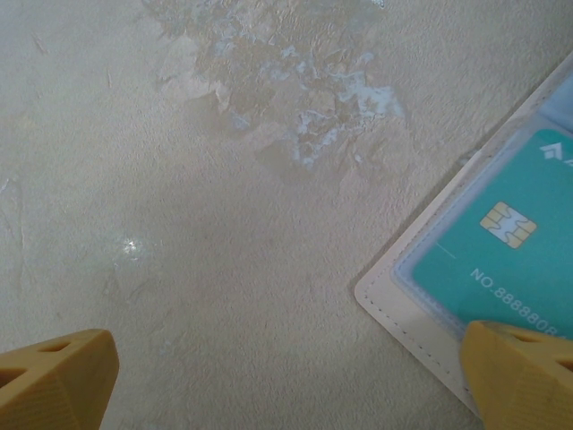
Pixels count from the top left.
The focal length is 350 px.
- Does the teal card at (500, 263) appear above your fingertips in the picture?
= yes
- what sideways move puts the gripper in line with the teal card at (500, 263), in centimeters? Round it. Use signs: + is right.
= +6
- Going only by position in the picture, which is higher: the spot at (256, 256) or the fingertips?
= the spot at (256, 256)
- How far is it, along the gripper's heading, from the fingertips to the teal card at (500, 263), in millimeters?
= 11
